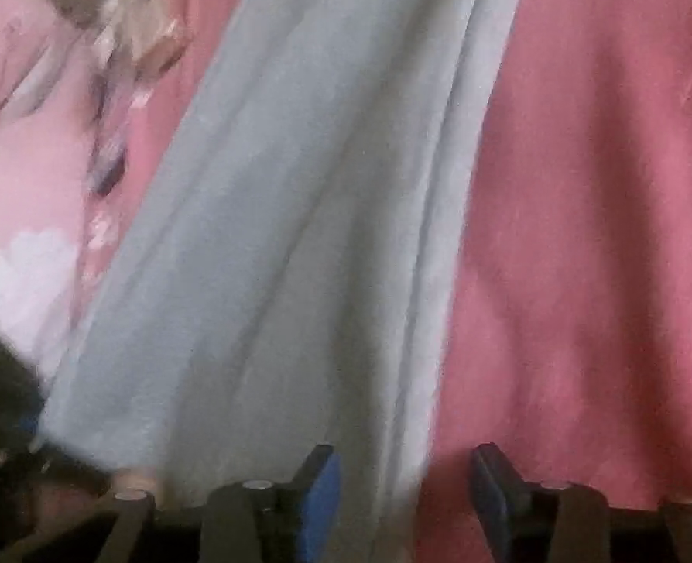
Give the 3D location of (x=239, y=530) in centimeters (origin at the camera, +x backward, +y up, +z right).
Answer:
(-7.9, -3.6, -1.6)

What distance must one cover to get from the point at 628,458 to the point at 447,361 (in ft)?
0.191

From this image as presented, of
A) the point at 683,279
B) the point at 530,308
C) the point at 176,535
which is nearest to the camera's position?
the point at 176,535

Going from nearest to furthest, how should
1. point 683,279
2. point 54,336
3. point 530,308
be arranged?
point 683,279
point 530,308
point 54,336

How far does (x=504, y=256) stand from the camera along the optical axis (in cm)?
16.5

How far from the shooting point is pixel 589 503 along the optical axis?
8.4 cm

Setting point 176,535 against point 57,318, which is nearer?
point 176,535

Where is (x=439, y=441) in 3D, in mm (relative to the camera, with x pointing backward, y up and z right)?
(-157, -44, 26)

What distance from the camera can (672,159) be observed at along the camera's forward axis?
134 mm

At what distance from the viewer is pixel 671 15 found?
0.140 m

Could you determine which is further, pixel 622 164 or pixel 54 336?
pixel 54 336

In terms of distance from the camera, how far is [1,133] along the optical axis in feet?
1.424

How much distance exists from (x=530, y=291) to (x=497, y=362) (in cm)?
2.2

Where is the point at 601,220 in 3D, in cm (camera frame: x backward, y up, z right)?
(-14.7, 1.8, 6.9)

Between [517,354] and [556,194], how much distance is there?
0.155ft

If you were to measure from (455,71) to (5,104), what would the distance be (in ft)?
1.441

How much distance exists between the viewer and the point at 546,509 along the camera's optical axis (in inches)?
3.50

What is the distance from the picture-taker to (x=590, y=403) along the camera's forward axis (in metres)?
0.139

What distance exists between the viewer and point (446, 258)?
0.169 meters

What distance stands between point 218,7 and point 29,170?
0.208 metres

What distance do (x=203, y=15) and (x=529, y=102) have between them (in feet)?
0.965

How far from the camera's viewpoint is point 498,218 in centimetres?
16.9

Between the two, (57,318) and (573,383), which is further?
(57,318)
